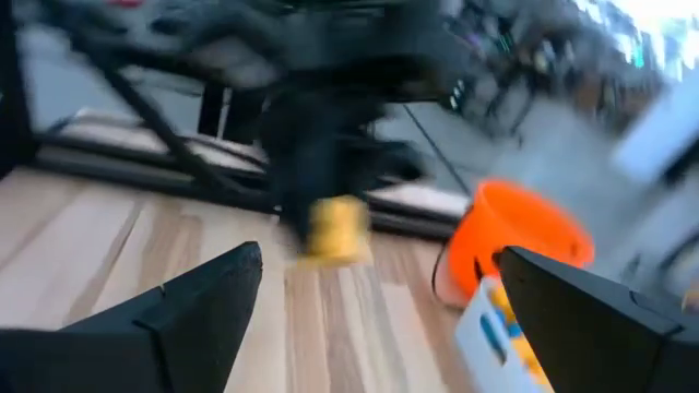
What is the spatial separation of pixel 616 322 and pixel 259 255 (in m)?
0.089

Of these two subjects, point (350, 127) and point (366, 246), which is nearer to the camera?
point (350, 127)

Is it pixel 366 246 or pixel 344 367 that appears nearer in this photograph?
pixel 344 367

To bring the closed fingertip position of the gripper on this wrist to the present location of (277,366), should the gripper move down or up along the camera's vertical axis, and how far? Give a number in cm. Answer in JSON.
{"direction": "down", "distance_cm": 14.2}

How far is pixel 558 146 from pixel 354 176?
5298mm

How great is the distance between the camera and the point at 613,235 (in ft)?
10.854

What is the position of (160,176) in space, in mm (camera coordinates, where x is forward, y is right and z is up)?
(471, -252, 29)

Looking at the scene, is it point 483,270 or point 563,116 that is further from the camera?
point 563,116

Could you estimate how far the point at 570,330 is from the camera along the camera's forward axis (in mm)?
79

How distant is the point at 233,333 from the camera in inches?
3.47

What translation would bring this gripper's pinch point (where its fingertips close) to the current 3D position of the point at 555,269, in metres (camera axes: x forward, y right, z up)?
(-0.023, 0.040, 0.001)

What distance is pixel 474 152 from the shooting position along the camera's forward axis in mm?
3974

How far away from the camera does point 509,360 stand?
14.00 inches

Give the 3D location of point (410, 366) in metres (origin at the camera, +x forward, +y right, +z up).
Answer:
(0.390, 0.066, -0.185)

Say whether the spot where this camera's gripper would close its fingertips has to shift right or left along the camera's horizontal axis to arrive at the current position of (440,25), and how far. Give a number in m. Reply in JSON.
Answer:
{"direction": "right", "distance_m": 0.035}

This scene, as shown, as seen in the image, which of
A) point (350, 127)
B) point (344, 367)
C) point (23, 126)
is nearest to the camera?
point (350, 127)

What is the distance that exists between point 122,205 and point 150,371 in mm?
443

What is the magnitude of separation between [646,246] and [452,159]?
76.04 inches

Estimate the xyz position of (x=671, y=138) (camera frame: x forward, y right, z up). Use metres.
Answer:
(3.787, 3.441, 0.642)

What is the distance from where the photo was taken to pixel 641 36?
3.711 meters

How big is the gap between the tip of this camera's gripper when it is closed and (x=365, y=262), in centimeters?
40.2

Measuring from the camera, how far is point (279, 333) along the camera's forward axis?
36.6cm

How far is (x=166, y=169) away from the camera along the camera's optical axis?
1.597 ft

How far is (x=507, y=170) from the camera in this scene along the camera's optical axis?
149.73 inches

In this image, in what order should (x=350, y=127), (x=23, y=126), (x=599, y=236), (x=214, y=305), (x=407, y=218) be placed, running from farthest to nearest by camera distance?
(x=599, y=236)
(x=407, y=218)
(x=23, y=126)
(x=350, y=127)
(x=214, y=305)

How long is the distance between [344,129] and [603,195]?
4725 mm

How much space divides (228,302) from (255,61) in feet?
0.415
